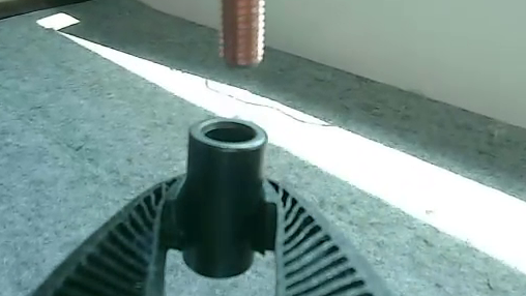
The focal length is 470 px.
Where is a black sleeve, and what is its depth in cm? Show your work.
Position in the image: (226, 187)
Endpoints: (223, 118), (223, 277)
Size in the image = 277 − 118 = 159 px
Actual size ≈ 3.9 cm
Distance = focal length × actual size / size in the image = 470 × 3.9 / 159 = 11.5 cm
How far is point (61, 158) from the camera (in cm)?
37.6
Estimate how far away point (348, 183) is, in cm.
35.8
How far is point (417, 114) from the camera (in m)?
0.46
